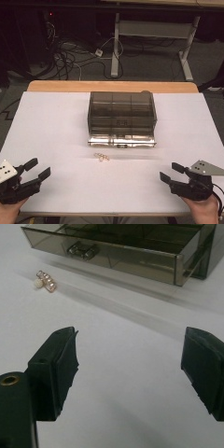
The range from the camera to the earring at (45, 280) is 273 millimetres.
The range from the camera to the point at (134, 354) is 175 millimetres.
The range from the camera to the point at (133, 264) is 191 millimetres.
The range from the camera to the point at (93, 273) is 278 millimetres.
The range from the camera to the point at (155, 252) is 165 millimetres.
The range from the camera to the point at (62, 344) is 83 millimetres.
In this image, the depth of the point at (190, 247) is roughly 174 millimetres.
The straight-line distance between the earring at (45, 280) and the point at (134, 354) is 173 millimetres.
